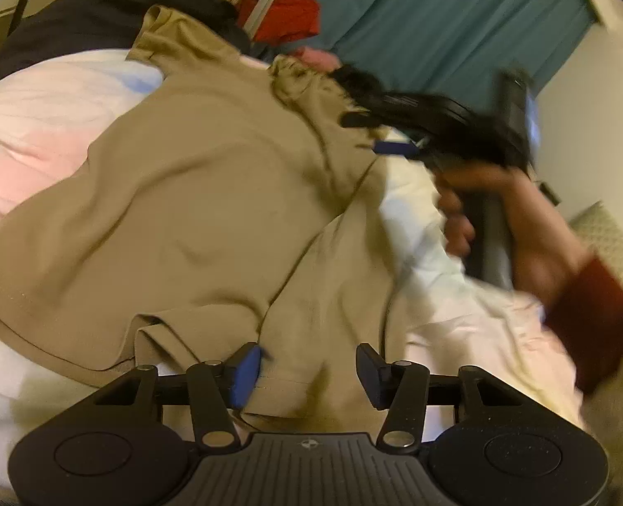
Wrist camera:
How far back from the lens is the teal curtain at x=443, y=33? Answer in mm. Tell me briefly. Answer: I'd say 1317 mm.
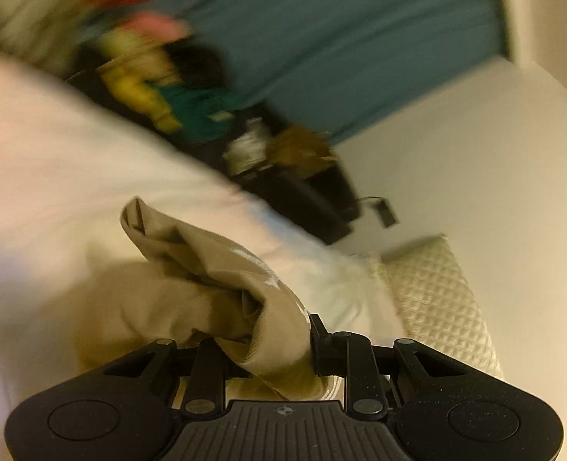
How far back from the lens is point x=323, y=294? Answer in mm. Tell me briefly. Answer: I'd say 756 mm.
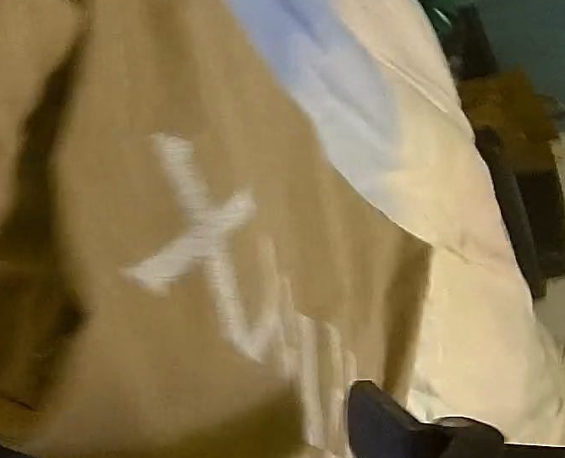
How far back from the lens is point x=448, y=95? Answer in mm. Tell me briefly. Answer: I'd say 724 mm.
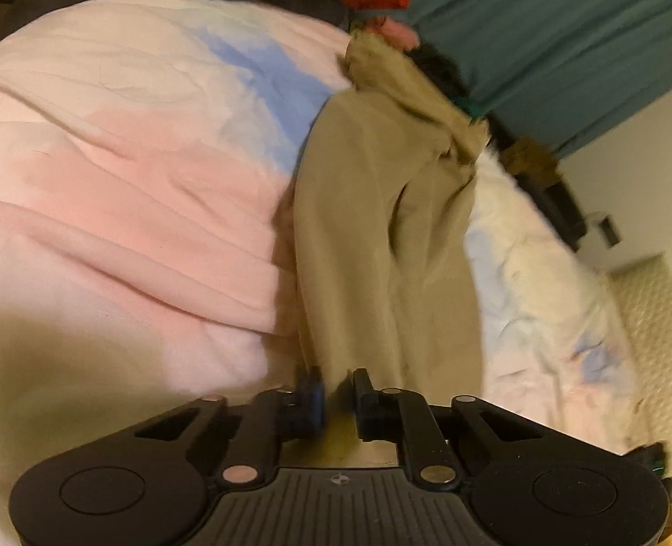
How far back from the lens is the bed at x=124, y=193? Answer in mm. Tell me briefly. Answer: I'd say 142 mm.
